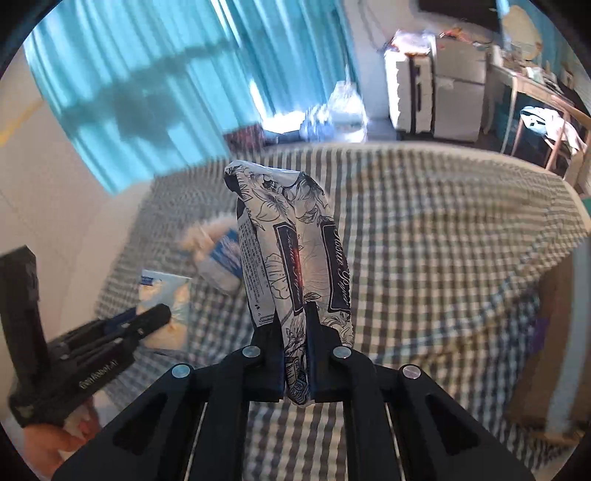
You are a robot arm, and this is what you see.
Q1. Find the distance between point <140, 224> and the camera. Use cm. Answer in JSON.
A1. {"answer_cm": 48.2}

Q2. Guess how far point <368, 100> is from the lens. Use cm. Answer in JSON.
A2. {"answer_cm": 152.7}

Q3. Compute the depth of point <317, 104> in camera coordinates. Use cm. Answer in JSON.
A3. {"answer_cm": 175.6}

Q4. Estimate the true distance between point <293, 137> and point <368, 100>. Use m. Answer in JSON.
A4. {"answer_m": 0.733}

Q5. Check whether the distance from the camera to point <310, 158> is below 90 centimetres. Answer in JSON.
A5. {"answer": true}

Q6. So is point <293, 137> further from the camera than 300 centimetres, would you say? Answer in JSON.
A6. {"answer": false}

